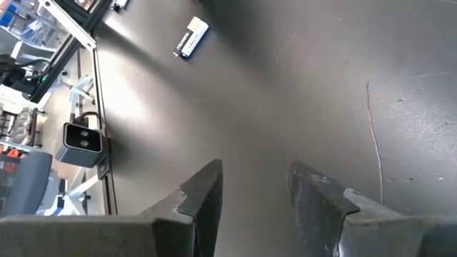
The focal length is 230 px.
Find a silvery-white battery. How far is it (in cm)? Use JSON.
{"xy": [197, 28], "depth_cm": 26.2}
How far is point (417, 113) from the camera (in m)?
0.123
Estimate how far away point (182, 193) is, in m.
0.072
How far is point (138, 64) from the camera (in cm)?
34.8
